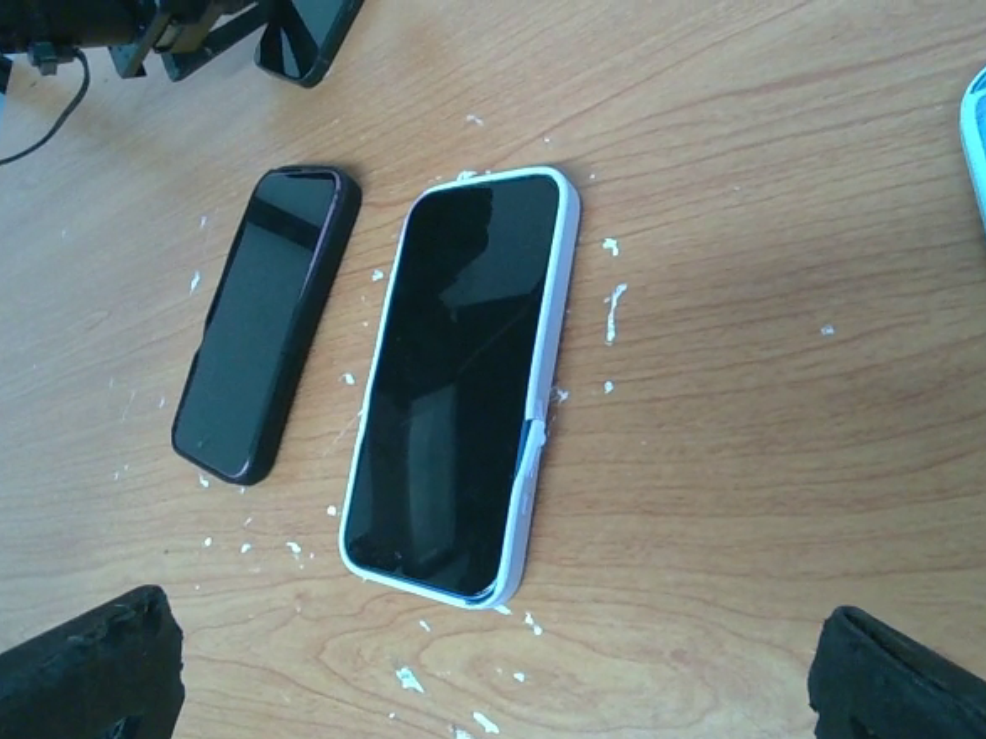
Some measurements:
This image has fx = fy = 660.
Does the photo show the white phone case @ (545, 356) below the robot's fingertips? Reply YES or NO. NO.
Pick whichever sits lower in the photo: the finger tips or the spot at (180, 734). The spot at (180, 734).
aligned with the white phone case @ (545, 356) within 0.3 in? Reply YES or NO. NO.
